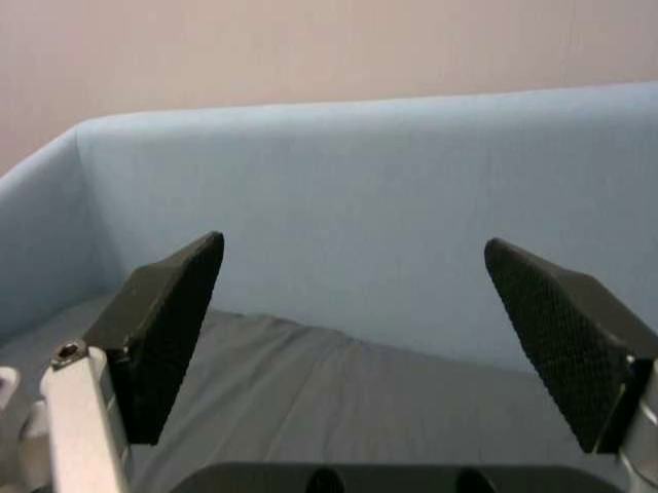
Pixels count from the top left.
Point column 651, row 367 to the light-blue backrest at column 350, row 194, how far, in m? The segment joining point column 651, row 367 and the light-blue backrest at column 350, row 194 has a length of 0.602 metres.
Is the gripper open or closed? The gripper is open, with its two fingers well apart.
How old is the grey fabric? Can't tell from the photo.
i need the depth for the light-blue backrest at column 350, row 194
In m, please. The range from the camera to the light-blue backrest at column 350, row 194 is 0.663 metres.
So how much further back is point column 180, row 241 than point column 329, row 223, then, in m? Subtracting the depth of point column 329, row 223 from that of point column 180, row 241 gives 0.161 metres.
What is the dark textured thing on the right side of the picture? A gripper finger.
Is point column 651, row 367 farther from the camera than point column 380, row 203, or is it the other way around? Between point column 651, row 367 and point column 380, row 203, the greater distance from the camera belongs to point column 380, row 203.
